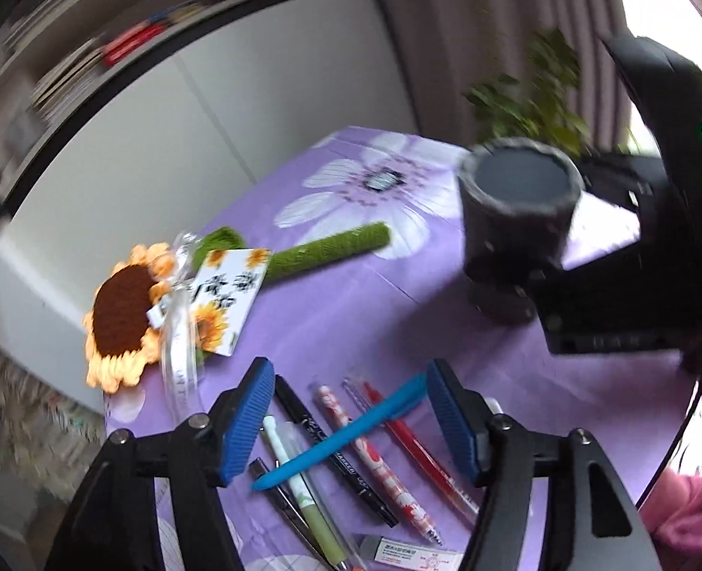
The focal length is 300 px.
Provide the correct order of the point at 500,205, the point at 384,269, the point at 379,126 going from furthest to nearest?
the point at 379,126, the point at 384,269, the point at 500,205

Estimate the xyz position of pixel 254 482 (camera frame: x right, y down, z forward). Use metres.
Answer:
(-0.064, 0.129, 0.154)

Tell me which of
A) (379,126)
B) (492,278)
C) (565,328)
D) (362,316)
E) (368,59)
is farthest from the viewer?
(379,126)

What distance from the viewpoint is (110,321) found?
246 millimetres

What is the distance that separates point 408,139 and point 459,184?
0.287 metres

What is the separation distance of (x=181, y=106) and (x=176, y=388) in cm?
55.2

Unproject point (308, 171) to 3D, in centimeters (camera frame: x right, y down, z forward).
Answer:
(-6.4, -17.2, 41.6)

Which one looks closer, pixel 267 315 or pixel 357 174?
pixel 267 315

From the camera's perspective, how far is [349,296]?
242 mm

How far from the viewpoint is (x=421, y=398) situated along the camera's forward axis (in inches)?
6.68

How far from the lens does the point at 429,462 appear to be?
0.463ft

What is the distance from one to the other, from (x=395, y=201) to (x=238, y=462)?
11.04 inches

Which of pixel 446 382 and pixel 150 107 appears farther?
pixel 150 107

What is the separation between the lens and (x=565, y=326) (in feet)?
0.295

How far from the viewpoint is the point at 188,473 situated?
0.164ft

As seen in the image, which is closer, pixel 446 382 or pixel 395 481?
pixel 446 382

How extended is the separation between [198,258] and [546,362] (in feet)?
1.123

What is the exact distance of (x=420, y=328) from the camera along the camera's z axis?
0.664 feet

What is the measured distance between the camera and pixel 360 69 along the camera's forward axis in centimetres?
63.5

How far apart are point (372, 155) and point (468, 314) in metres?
0.278

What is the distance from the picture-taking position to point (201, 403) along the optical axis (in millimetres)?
223

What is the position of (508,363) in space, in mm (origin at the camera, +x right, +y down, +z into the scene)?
(100, 49, 163)

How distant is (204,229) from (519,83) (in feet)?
2.339
